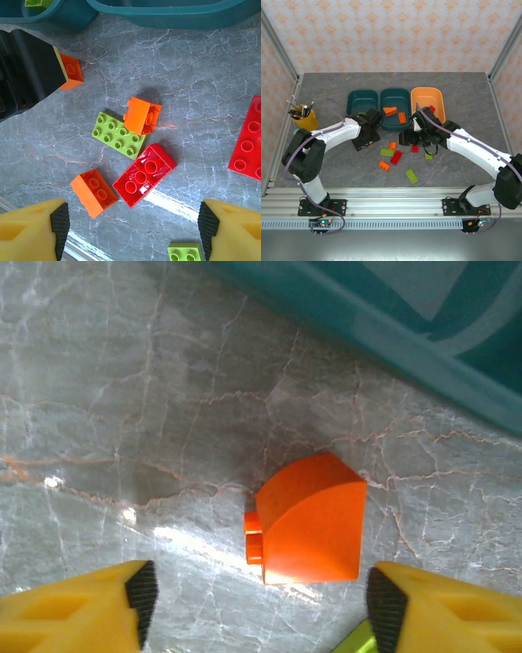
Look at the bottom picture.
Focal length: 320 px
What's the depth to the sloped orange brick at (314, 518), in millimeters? It's about 89 millimeters away.
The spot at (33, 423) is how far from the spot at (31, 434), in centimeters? Close to 0.4 centimeters.
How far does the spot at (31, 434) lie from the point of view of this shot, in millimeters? It's roughly 107 millimeters from the lens.
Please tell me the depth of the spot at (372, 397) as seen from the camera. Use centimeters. About 11.3 centimeters from the camera.
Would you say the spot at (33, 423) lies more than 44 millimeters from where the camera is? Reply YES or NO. YES.
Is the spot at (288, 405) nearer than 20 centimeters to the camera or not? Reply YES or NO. YES.
